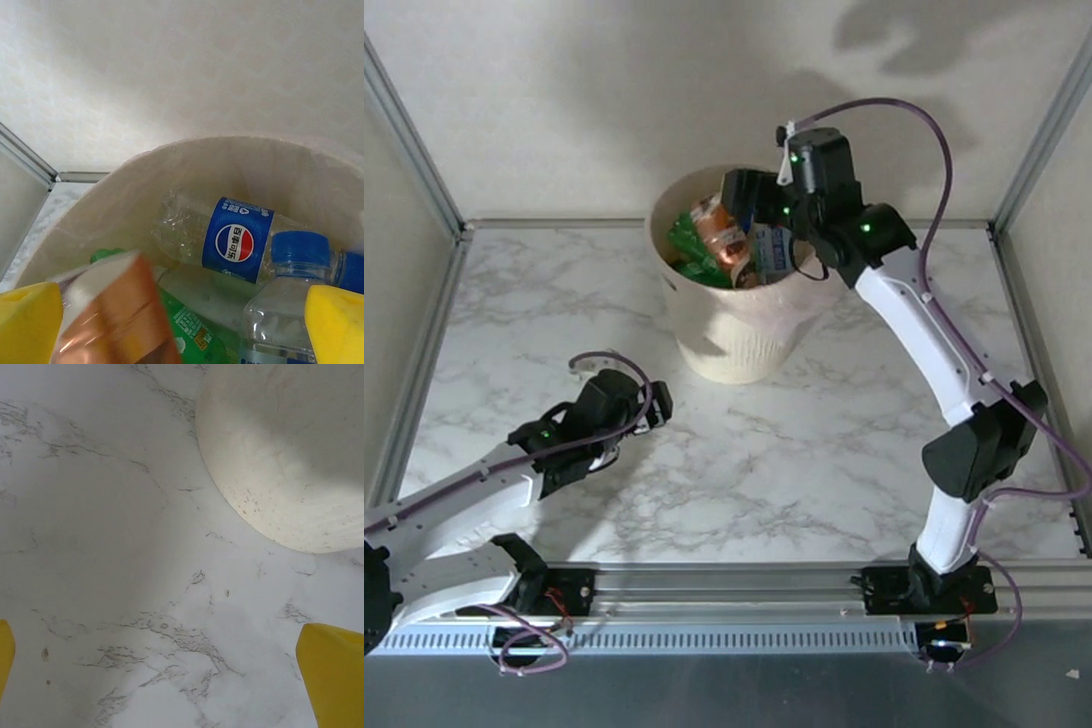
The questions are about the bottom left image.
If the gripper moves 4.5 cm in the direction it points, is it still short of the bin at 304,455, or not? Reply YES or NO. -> YES
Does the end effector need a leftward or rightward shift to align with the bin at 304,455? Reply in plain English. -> The bin at 304,455 is positioned to the gripper's right.
